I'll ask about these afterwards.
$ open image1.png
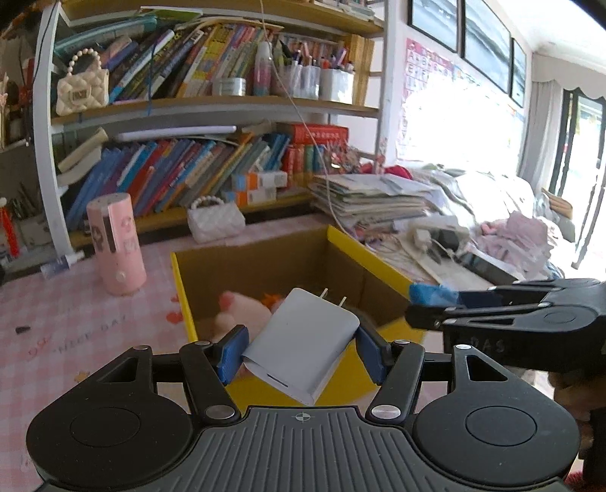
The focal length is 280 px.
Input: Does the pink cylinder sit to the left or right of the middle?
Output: left
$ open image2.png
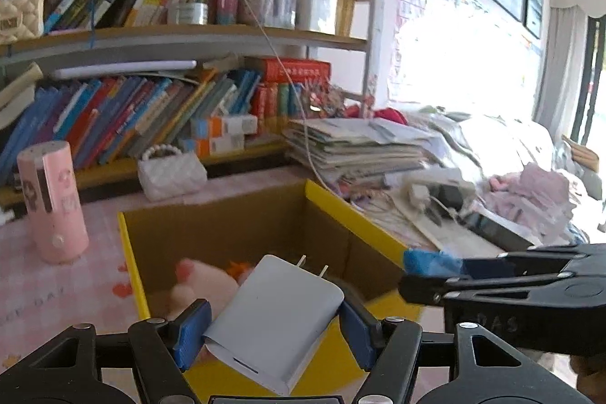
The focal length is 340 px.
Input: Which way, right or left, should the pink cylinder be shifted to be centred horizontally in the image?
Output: right
